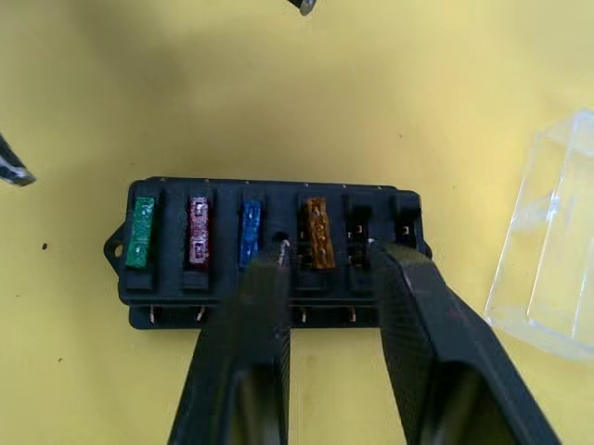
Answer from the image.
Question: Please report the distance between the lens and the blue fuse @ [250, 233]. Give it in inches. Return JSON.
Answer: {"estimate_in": 4.3}

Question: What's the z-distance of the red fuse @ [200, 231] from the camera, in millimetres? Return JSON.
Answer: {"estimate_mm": 108}

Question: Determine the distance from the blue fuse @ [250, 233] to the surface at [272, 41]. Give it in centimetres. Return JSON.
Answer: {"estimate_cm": 9.4}

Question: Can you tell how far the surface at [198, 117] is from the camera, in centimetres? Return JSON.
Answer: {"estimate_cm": 14.4}

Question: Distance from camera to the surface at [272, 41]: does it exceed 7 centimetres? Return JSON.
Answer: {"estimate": true}

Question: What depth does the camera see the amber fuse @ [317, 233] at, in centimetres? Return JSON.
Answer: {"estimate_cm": 11.1}

